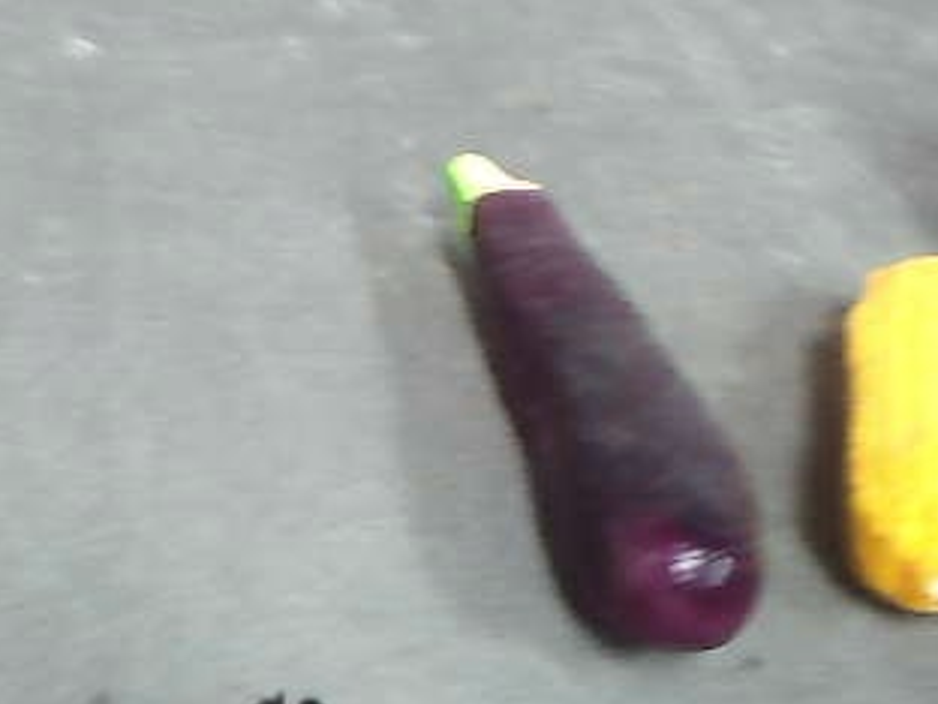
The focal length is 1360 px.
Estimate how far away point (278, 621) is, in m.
0.298
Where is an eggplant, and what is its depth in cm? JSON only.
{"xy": [641, 491], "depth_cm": 29.3}
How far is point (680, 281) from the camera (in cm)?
42.1
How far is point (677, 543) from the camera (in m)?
0.284
